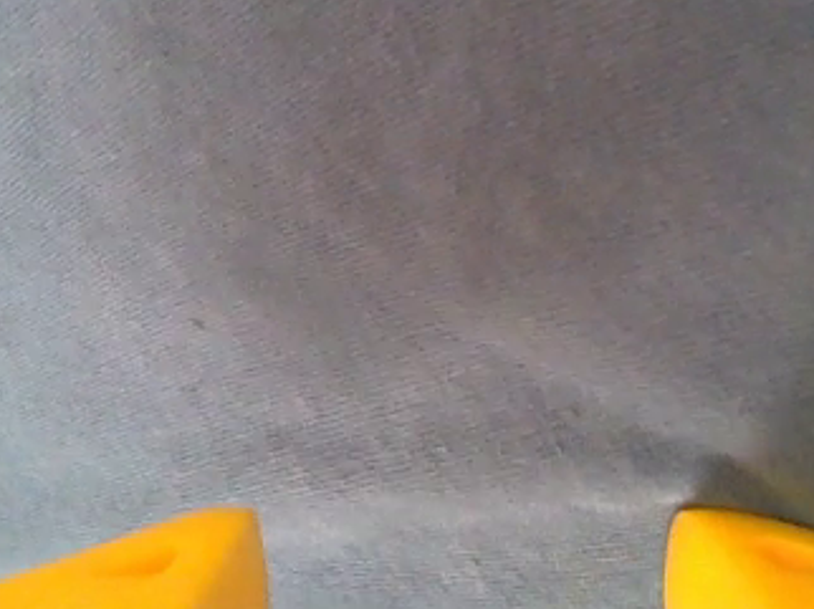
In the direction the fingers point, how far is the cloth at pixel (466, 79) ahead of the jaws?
9 millimetres
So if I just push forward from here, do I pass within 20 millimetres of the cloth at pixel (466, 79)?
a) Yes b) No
b
